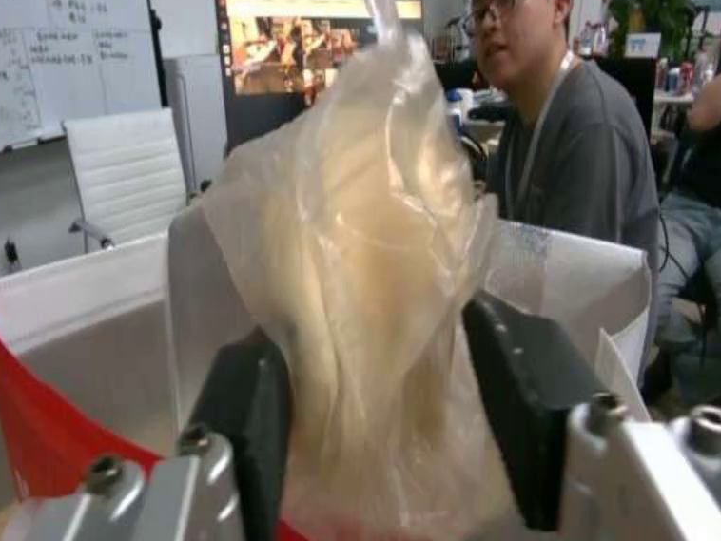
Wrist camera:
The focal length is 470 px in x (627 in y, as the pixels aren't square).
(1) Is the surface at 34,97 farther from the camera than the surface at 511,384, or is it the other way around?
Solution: surface at 34,97
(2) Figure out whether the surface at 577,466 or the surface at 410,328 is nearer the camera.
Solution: surface at 577,466
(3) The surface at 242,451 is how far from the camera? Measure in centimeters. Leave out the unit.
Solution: 8.1
